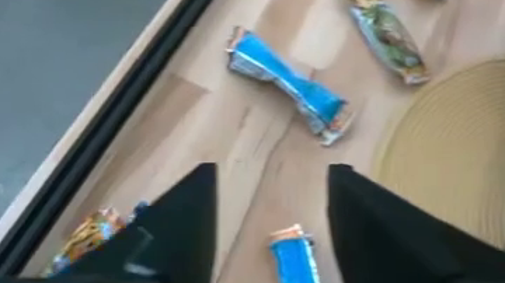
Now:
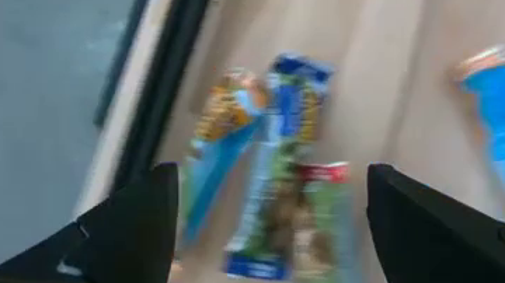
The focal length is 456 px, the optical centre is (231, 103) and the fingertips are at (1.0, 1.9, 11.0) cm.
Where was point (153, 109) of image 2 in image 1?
[32, 224]
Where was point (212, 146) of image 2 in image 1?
[67, 261]
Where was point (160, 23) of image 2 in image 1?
[59, 161]
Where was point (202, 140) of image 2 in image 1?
[62, 256]
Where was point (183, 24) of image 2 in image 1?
[76, 166]
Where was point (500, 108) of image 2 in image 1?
[291, 270]
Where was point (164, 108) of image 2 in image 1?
[43, 226]
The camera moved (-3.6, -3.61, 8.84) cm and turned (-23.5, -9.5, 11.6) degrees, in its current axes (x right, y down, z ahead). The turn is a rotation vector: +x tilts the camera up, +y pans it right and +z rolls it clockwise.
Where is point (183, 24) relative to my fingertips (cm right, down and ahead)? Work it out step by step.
Match in image 1: (76, 166)
Lens distortion: small
Corrected for the turn = (76, 166) rotated by (23.5, 9.5, -11.6) degrees = (152, 0)
Shift in x = 152 - 183 = -31 px
Pixels from centre = 152 - 231 = -79 px
Depth = (focal length × move right - pixels from centre × move ahead) / shift = (456 × (-3.6) - (-79) × 8.84) / (-31) = (-1641.6 - (-698.36)) / (-31) = -943.24 / (-31) = 30.4 cm
Right of the camera = (x - centre x) × depth / focal length = (183 - 231) × 30.4 / 456 = -3.2 cm
Down from the camera = (y - centre y) × depth / focal length = (24 - 103) × 30.4 / 456 = -5.3 cm
From the fingertips = (right, down, depth) - fingertips = (-3.2, -5.3, 30.4) - (1.0, 1.9, 11.0) = (-4.2, -7.2, 19.4) cm
Between the fingers? no
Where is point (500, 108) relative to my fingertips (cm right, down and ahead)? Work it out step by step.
Match in image 1: (291, 270)
Lens distortion: small
Corrected for the turn = (291, 270) rotated by (23.5, 9.5, -11.6) degrees = (379, 57)
Shift in x = 379 - 500 = -121 px
Pixels from centre = 379 - 231 = 148 px
Depth = (focal length × move right - pixels from centre × move ahead) / shift = (456 × (-3.6) - 148 × 8.84) / (-121) = (-1641.6 - 1308.32) / (-121) = -2949.92 / (-121) = 24.4 cm
Right of the camera = (x - centre x) × depth / focal length = (500 - 231) × 24.4 / 456 = 14.4 cm
Down from the camera = (y - centre y) × depth / focal length = (108 - 103) × 24.4 / 456 = 0.3 cm
From the fingertips = (right, down, depth) - fingertips = (14.4, 0.3, 24.4) - (1.0, 1.9, 11.0) = (13.4, -1.6, 13.4) cm
Between the fingers? no
